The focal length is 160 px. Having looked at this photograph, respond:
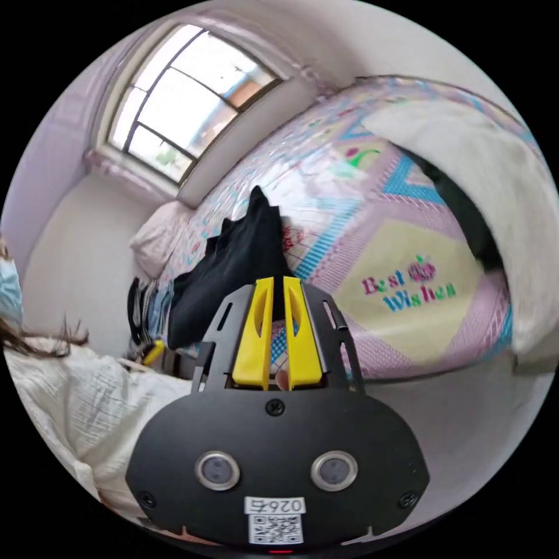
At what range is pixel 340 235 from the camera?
324mm

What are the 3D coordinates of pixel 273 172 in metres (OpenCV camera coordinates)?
(-0.033, -0.595, 0.757)

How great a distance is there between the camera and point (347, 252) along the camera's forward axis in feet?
0.982

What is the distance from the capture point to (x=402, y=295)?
21.0 cm

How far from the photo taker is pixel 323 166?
1.565ft

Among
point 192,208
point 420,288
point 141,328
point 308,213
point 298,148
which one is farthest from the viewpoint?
point 192,208

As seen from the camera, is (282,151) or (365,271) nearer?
(365,271)

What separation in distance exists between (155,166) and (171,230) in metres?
1.219

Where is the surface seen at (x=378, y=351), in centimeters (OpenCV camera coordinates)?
(14.6, 10.0, 20.8)

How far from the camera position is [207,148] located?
1688 mm

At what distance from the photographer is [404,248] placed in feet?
0.742

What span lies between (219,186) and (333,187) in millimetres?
1949

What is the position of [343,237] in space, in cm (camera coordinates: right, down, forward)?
(13.3, -9.8, 31.9)

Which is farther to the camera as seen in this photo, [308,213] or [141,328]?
[141,328]

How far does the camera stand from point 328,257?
1.069ft

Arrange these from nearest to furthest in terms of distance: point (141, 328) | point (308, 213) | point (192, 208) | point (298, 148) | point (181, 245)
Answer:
point (308, 213), point (298, 148), point (141, 328), point (181, 245), point (192, 208)

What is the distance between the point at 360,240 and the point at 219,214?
42.63 inches

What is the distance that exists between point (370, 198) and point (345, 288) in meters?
0.217

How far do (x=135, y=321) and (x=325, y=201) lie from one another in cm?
153.3

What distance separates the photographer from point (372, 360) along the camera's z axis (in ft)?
0.685

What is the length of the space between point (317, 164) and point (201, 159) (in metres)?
2.235

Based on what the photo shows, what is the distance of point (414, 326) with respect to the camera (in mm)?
182

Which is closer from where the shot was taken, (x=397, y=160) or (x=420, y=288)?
(x=420, y=288)
